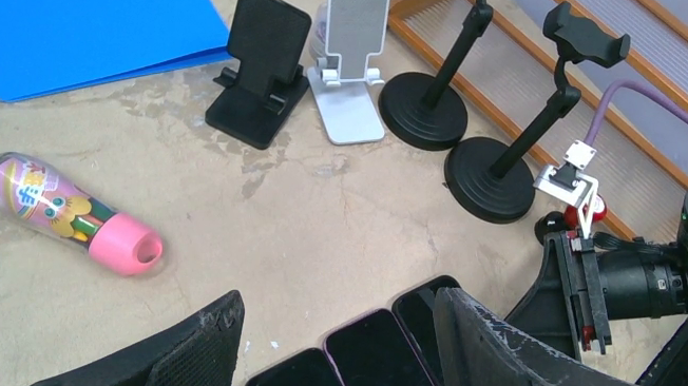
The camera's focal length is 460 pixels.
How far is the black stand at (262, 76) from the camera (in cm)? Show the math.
Real size ≈ 13.4 cm
Edges: (244, 141), (284, 3)
Size in pixels = √((284 − 244)² + (141 − 3)²) = 144 px
Distance from the camera = focal length × real size ÷ size in pixels = 460 × 13.4 ÷ 144 = 42.8 cm
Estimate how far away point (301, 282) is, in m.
0.404
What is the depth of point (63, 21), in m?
0.451
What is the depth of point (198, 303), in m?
0.369
